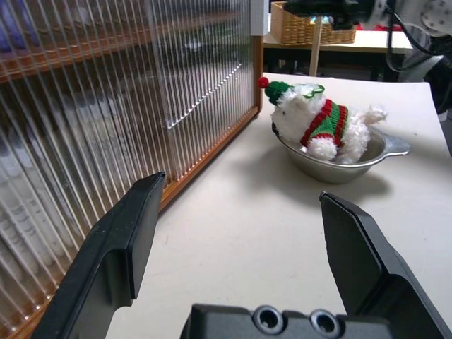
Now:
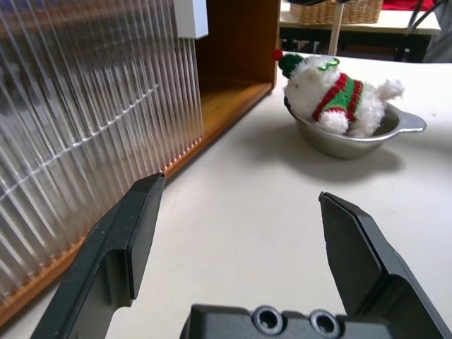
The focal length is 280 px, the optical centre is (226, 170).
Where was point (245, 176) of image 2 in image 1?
[237, 205]
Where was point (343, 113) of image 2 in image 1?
[331, 139]
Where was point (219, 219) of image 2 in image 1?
[214, 253]
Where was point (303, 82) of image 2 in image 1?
[290, 110]
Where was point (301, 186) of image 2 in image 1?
[294, 214]
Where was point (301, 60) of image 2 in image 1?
[288, 88]
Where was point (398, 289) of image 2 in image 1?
on the gripper
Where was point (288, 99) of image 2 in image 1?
[276, 125]
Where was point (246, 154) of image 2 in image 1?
[237, 181]
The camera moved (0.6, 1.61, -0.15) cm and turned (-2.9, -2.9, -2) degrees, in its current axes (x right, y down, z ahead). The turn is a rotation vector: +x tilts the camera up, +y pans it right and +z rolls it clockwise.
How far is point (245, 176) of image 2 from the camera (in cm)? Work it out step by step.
In image 1: (237, 205)
Lens distortion: small
Without the rotation = (237, 205) rotated by (2.9, 2.9, 2) degrees = (250, 191)
Parallax in y = 191 - 176 = 15 px
Pixels from centre = 191 - 170 = 21 px
Depth = (focal length * move down - pixels from centre * move ahead) / parallax = (280 * 1.61 - 21 * (-0.15)) / 15 = (450.8 - (-3.15)) / 15 = 453.95 / 15 = 30.3 cm
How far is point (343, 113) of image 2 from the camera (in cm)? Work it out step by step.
In image 1: (331, 139)
Lens distortion: small
Without the rotation = (331, 139) rotated by (2.9, 2.9, 2) degrees = (350, 128)
Parallax in y = 128 - 113 = 15 px
Pixels from centre = 128 - 170 = -42 px
Depth = (focal length * move down - pixels from centre * move ahead) / parallax = (280 * 1.61 - (-42) * (-0.15)) / 15 = (450.8 - 6.3) / 15 = 444.5 / 15 = 29.6 cm
